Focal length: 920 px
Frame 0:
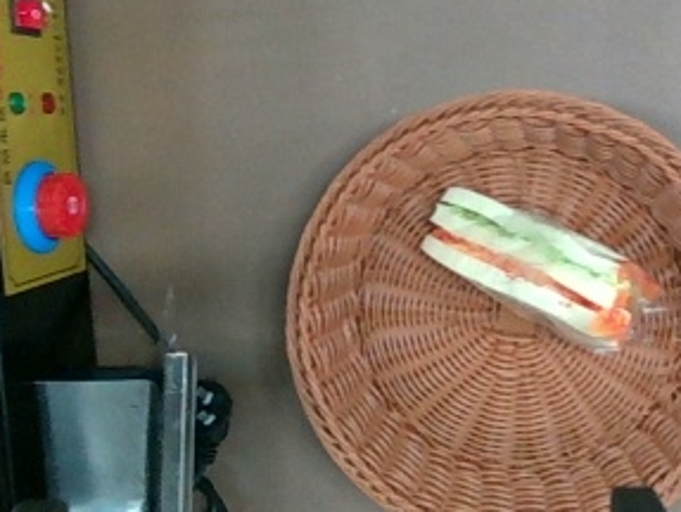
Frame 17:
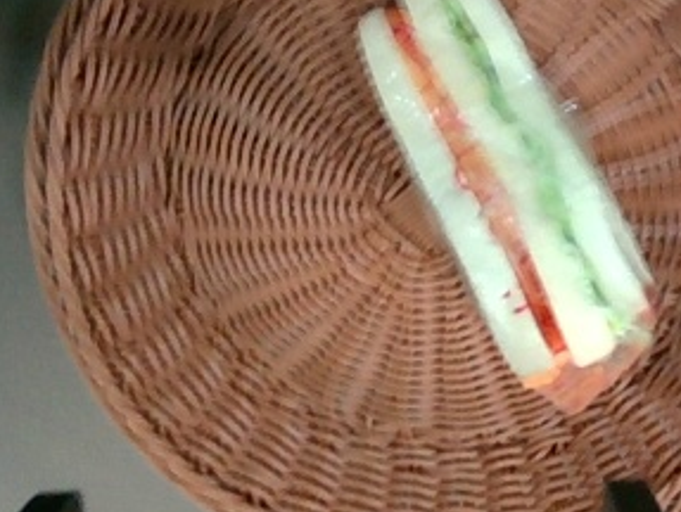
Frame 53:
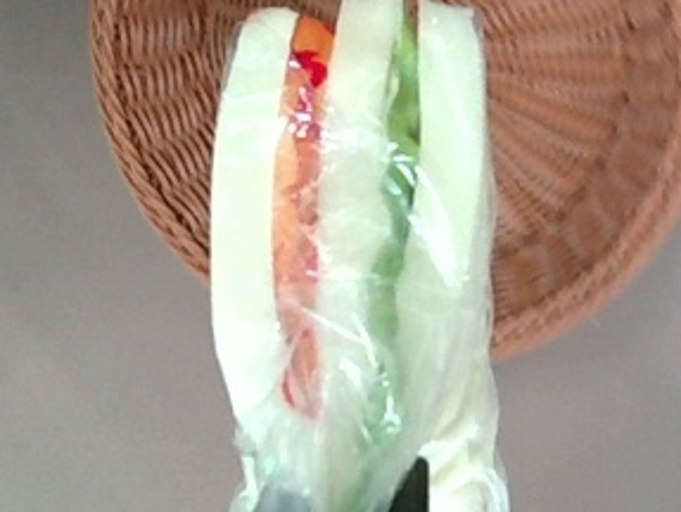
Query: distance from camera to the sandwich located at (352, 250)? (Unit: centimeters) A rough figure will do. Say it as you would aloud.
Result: fourteen centimetres
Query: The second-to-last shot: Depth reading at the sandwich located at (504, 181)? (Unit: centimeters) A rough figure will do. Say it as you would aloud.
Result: twenty-seven centimetres
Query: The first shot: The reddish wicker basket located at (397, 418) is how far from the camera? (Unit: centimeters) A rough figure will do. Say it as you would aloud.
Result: sixty-three centimetres
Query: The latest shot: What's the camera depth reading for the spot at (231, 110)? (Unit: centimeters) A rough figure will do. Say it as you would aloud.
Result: sixteen centimetres
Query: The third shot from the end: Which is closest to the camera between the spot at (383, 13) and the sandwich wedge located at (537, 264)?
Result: the sandwich wedge located at (537, 264)
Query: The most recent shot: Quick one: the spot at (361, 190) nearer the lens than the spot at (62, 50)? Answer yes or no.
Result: yes
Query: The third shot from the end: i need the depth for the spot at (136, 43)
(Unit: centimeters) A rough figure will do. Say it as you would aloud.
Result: sixty-five centimetres
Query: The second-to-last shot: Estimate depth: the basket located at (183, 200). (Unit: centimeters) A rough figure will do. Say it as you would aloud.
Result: thirty-nine centimetres
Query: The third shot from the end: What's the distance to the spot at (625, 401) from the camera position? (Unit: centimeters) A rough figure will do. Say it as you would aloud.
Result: sixty centimetres
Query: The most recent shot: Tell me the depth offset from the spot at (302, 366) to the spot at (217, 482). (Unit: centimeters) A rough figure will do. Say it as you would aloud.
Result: forty-six centimetres
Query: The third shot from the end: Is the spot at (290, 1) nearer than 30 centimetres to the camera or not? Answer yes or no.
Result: no
